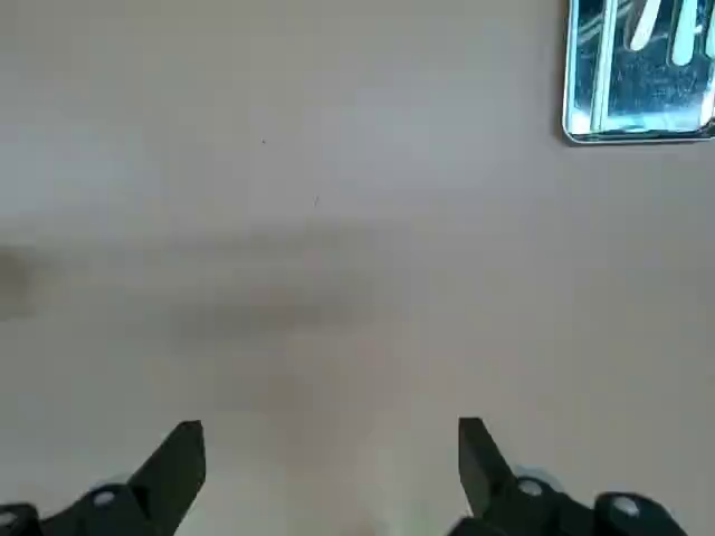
Which of pixel (387, 22) or pixel (332, 452) is the shorter distance from the camera?
(1) pixel (332, 452) (2) pixel (387, 22)
Answer: (2)
Depth to pixel (485, 16), please.
(1) 14.3 in (2) 28.9 in (3) 10.1 in (4) 20.4 in
Answer: (4)
how far apart pixel (387, 22) and pixel (257, 155)
(1) 5.9 in (2) 8.9 in
Answer: (2)
the depth at pixel (257, 155)?
(1) 12.6 in (2) 21.8 in
Answer: (2)
Pixel (317, 127) closer than 30 in to the lens?
(1) No (2) Yes
Answer: (2)
Estimate the distance from the camera to pixel (20, 259).
(1) 12.2 in (2) 23.0 in
Answer: (2)
I'd like the distance from the camera to pixel (237, 359).
(1) 24.0 in (2) 42.1 in
Answer: (1)
